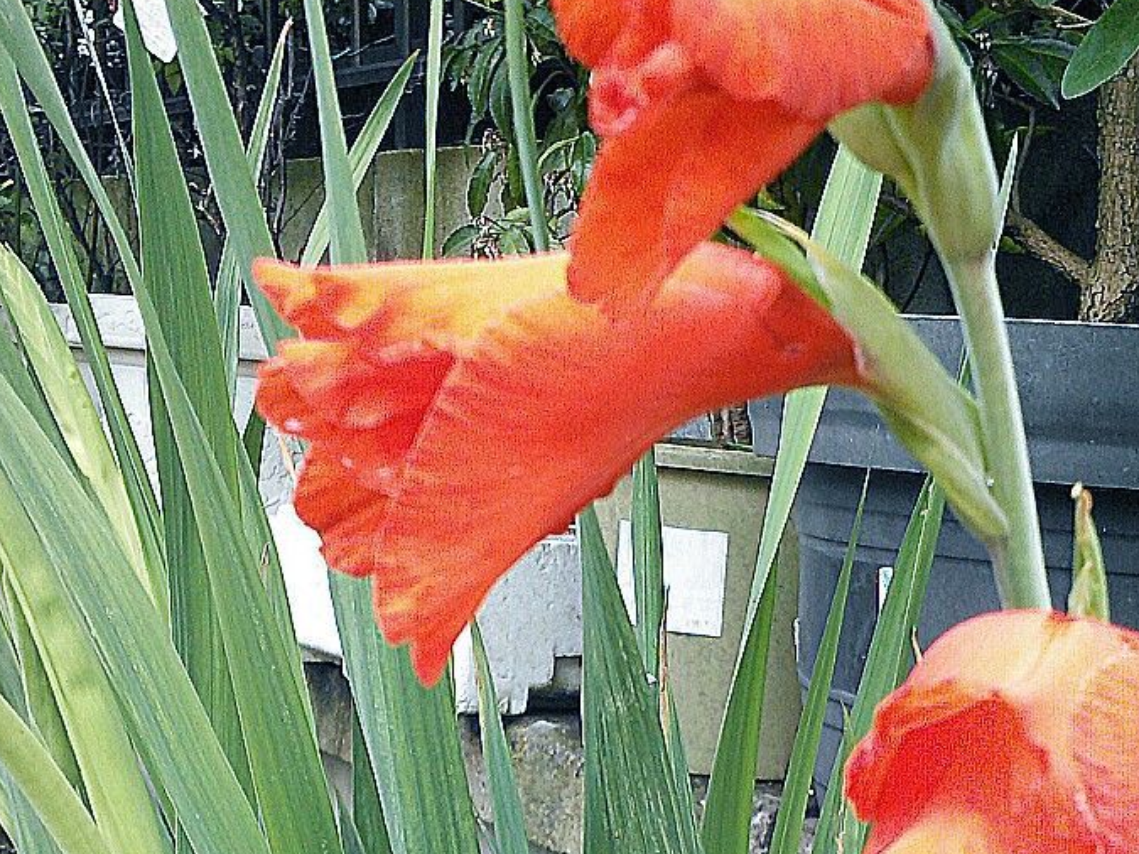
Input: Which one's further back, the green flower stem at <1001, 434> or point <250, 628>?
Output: Farther: point <250, 628>
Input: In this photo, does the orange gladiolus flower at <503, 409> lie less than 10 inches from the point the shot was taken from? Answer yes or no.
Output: No
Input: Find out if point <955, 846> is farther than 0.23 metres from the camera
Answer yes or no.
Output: Yes
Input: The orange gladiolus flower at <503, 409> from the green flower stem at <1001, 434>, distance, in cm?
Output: The distance is about 8.9 centimetres.
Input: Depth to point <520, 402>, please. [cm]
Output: I'd estimate 47.0 centimetres.
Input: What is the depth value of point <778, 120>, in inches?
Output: Close to 17.4 inches.
